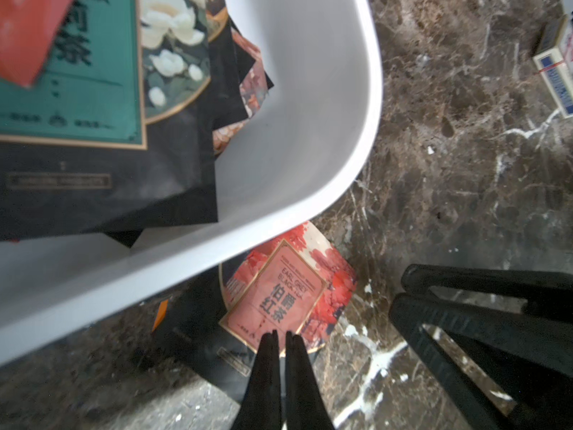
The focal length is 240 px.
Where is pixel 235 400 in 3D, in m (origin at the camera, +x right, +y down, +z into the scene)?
(-0.025, 0.087, 0.124)

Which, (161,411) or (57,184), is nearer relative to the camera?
(57,184)

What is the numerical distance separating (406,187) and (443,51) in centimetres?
12.3

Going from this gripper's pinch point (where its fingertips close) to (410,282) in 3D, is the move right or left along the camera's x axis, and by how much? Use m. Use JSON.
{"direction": "right", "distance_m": 0.067}

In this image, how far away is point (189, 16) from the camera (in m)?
0.08

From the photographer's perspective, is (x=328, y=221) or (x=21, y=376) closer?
(x=21, y=376)

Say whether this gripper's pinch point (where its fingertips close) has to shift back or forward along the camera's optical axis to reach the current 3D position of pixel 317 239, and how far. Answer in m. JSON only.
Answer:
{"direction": "forward", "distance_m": 0.046}

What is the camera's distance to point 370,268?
0.16m

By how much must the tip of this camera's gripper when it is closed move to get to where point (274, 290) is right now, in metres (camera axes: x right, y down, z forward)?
(-0.008, -0.011, 0.034)

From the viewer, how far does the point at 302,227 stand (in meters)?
0.14

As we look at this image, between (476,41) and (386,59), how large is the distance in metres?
0.12

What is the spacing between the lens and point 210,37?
0.269 feet

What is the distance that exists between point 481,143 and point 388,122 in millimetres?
114

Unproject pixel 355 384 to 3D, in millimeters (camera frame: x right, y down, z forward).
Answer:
(43, 99, 152)

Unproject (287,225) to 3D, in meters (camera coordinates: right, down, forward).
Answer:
(0.000, 0.003, 0.067)

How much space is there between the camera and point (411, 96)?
0.18m

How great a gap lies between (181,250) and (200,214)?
2.3 cm

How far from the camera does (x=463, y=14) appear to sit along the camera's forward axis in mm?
215

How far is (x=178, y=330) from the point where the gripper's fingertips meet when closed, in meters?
0.05

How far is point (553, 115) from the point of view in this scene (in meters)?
0.28

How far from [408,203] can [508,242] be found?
134mm

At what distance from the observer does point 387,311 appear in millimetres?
165

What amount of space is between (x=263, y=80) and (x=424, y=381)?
0.21 metres

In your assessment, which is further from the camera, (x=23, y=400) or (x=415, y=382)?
(x=415, y=382)

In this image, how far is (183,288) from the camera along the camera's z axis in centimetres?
11.6

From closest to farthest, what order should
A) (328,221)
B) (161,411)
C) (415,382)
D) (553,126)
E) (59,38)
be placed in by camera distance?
(59,38) < (161,411) < (328,221) < (415,382) < (553,126)

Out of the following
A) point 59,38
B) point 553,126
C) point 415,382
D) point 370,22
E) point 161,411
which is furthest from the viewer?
point 553,126
